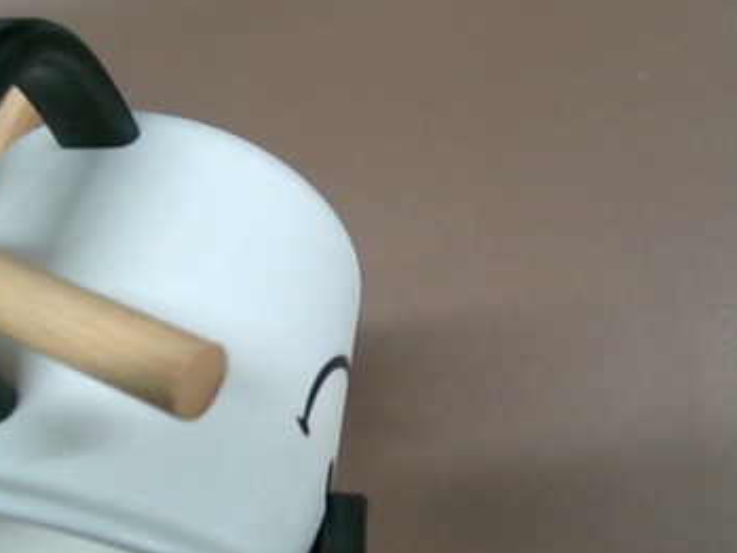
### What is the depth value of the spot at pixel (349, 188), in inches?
17.9

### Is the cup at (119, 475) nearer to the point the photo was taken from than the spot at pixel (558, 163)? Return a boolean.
true

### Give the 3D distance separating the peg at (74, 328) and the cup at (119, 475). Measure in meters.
0.023

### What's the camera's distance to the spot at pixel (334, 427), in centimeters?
15.6

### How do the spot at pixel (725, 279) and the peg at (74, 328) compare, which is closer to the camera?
peg at (74, 328)

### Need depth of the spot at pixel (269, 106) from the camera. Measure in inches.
18.2

